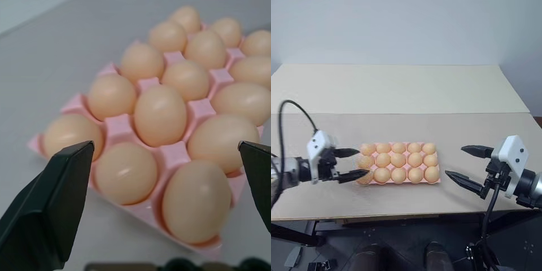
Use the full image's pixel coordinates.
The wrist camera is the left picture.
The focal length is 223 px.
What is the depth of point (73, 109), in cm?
16.2
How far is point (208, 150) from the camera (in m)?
0.138
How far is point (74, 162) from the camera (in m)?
0.077
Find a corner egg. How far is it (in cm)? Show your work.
Position in the image: (197, 199)
Endpoints: (180, 240), (212, 162)
Apparent size = sqrt((212 - 180)^2 + (240 - 162)^2) = 84 px
Actual size ≈ 4.7 cm
Distance = focal length * actual size / apparent size = 223 * 4.7 / 84 = 12.5 cm
